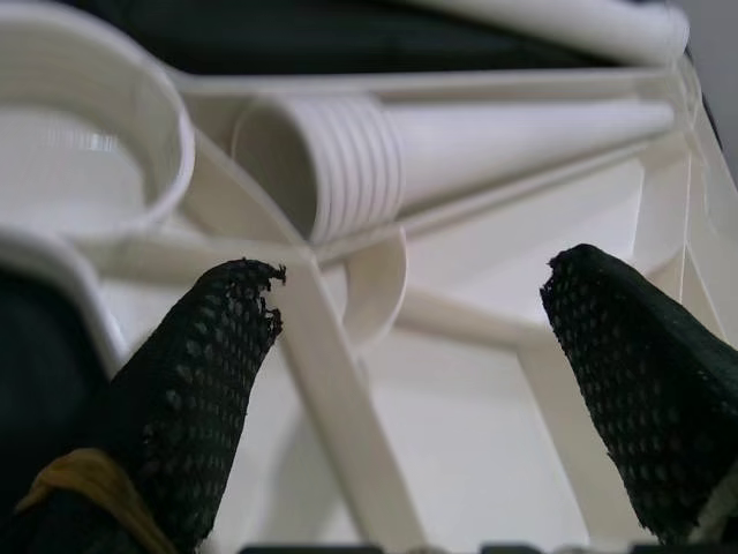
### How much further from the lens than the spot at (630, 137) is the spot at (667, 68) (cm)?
4.9 centimetres

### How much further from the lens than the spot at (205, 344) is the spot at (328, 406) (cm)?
7.0 centimetres

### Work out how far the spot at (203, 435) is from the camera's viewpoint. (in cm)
6.7 centimetres

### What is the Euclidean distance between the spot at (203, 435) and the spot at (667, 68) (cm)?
42.9 centimetres

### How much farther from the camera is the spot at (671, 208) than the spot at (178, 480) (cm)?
27.9 centimetres

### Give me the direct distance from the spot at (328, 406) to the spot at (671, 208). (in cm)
31.9 centimetres

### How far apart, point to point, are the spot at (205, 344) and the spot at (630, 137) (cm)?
32.8 centimetres

